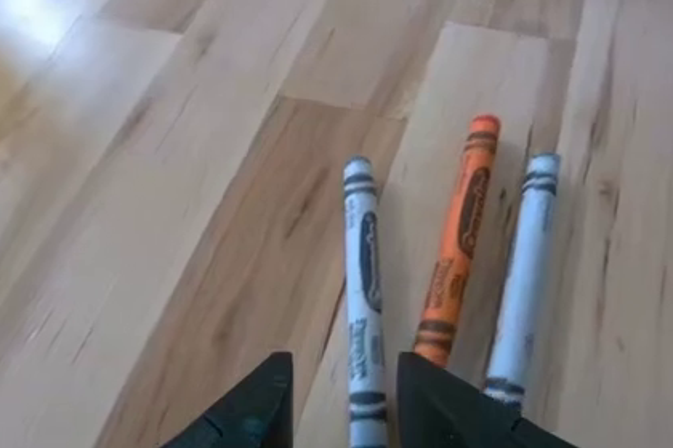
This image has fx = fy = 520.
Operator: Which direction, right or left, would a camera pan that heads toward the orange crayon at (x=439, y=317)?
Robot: Right.
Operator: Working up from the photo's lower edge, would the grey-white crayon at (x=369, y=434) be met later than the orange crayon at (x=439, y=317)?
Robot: No.
